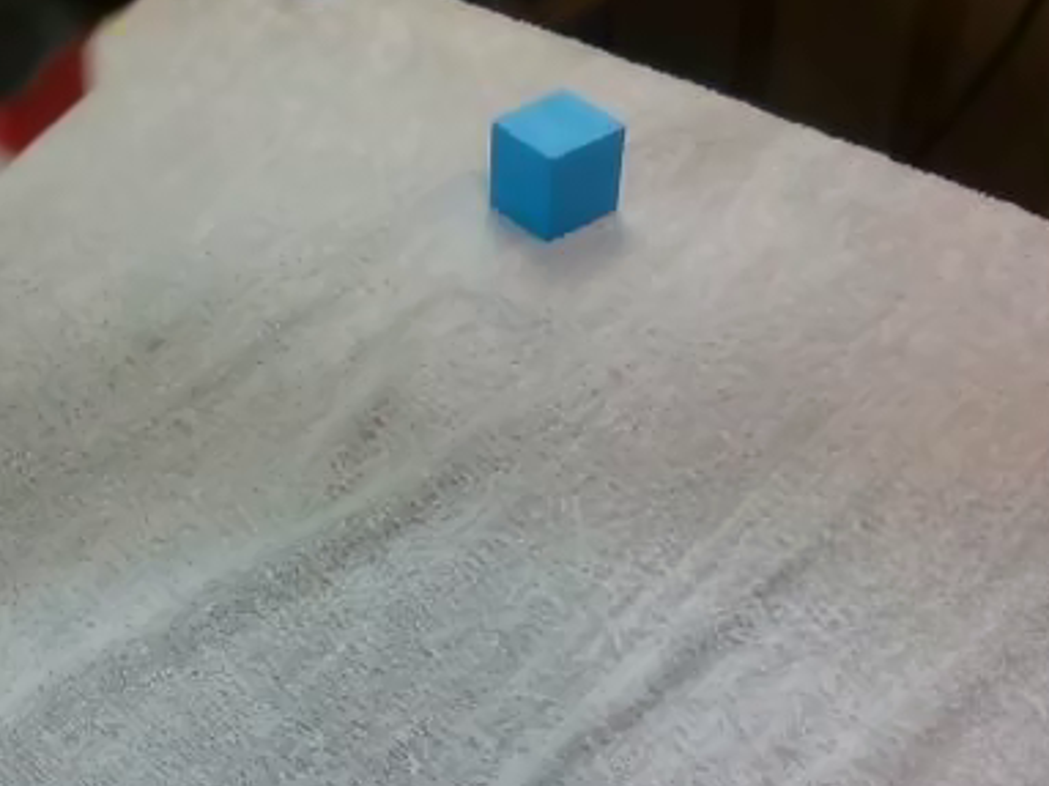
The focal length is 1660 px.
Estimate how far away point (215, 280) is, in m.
0.702
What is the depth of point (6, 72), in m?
0.399
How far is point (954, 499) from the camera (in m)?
0.582
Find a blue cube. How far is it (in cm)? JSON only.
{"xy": [554, 162], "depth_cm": 67.9}
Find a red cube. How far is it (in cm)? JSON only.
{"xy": [39, 105], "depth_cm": 42.9}
